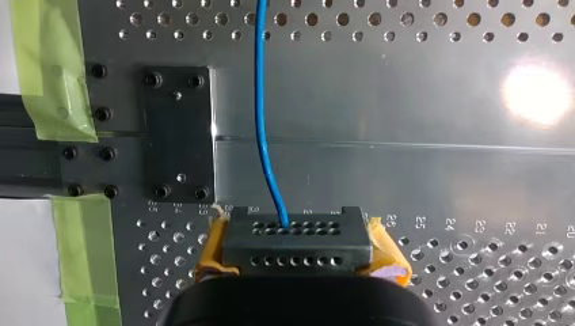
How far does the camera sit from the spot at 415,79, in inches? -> About 10.5 in from the camera.
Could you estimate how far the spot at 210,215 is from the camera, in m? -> It's about 0.311 m away.
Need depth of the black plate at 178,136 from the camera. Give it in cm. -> Depth: 29.4 cm.
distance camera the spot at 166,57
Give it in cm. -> 28.4 cm or so.
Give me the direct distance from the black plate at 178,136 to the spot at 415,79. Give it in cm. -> My estimate is 16.8 cm.
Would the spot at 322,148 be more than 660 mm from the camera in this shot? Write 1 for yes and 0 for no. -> 0
